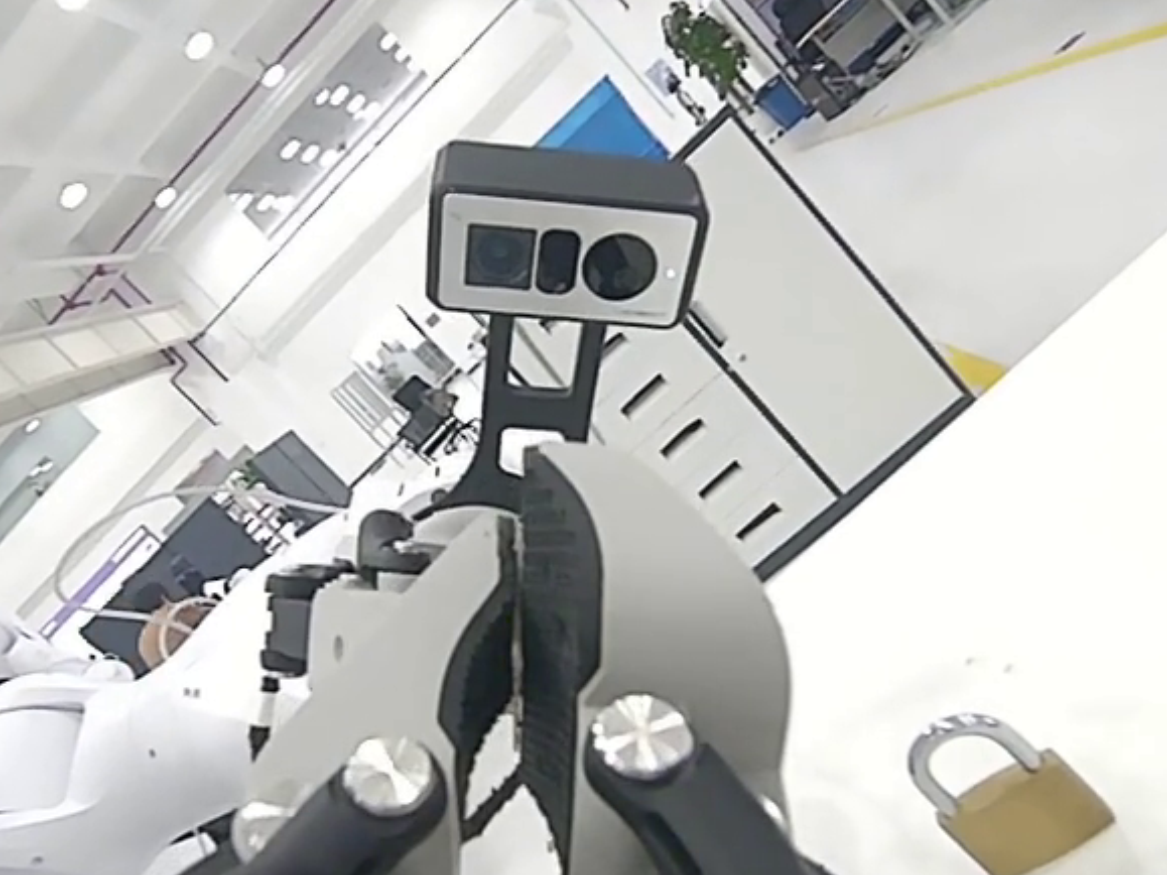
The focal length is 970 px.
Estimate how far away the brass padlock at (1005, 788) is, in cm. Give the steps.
True size ≈ 4.4 cm
Edge pixels: (953, 841), (1046, 748)
Apparent size = √((1046 - 953)² + (841 - 748)²) = 132 px
Depth = focal length × true size / apparent size = 970 × 4.4 / 132 = 32.3 cm
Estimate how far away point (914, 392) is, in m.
2.567
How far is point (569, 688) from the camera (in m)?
0.105
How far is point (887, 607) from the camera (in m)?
0.501
